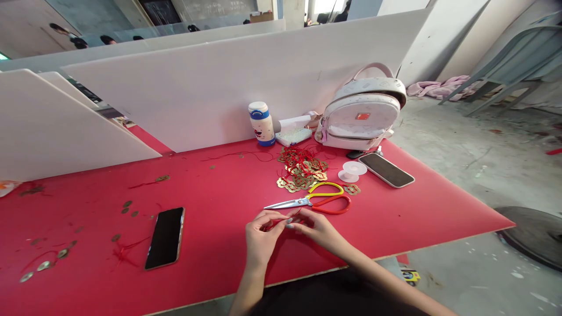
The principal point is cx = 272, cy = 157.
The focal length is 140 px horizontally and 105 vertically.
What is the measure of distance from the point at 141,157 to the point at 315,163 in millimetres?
727

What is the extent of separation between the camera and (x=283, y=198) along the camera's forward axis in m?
0.41

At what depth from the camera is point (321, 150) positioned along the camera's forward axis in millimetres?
533

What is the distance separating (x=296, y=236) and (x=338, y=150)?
39.5cm

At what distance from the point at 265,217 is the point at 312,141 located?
42.7cm

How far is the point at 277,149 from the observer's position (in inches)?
22.40

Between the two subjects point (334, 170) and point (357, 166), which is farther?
point (334, 170)

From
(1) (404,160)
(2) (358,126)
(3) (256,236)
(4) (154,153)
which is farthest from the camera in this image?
(4) (154,153)

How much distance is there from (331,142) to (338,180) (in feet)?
0.59

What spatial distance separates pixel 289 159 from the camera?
51.0 cm

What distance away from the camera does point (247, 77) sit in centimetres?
43.9

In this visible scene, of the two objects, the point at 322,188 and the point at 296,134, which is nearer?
the point at 322,188

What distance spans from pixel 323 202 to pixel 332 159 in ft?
0.68

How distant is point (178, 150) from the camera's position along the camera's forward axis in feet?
2.05

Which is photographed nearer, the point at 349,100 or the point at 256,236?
the point at 256,236

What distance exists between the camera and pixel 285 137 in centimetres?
54.1

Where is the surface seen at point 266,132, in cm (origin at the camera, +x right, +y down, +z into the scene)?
(-2.0, -11.9, 50.3)

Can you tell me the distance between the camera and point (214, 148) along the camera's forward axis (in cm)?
61.6

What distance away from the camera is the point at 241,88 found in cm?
45.8

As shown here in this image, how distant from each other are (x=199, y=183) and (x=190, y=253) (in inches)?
9.98

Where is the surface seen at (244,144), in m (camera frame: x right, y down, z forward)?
(-0.121, -0.075, 0.611)

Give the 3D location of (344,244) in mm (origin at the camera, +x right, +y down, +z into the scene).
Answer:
(136, 215, 258)

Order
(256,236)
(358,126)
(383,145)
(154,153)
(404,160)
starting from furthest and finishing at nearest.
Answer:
(154,153), (383,145), (404,160), (358,126), (256,236)
